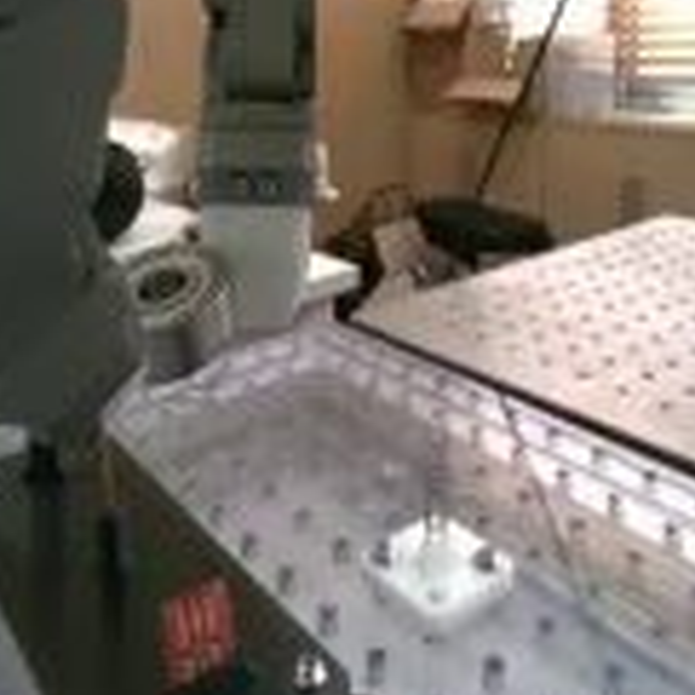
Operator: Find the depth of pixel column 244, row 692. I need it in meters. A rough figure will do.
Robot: 0.23 meters
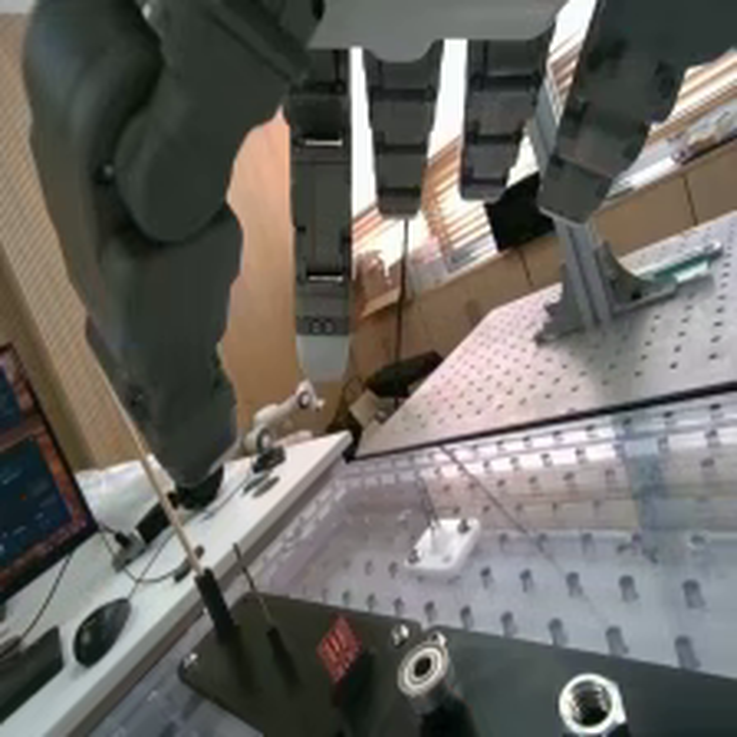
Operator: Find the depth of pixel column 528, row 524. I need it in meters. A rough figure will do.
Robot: 0.27 meters
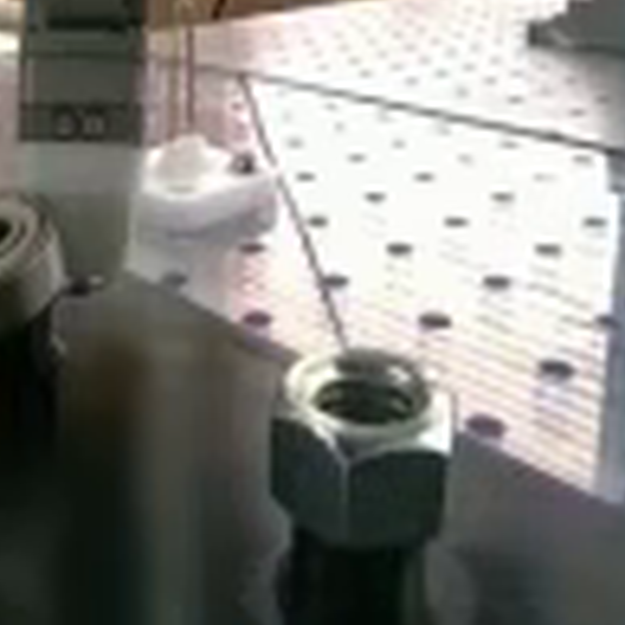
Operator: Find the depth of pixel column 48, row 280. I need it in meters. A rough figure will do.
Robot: 0.14 meters
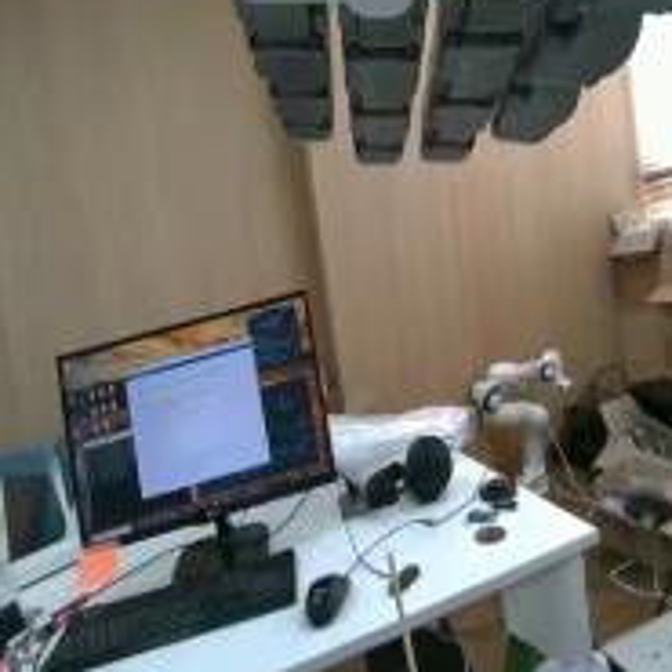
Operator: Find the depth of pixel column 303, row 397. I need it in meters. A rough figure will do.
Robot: 1.08 meters
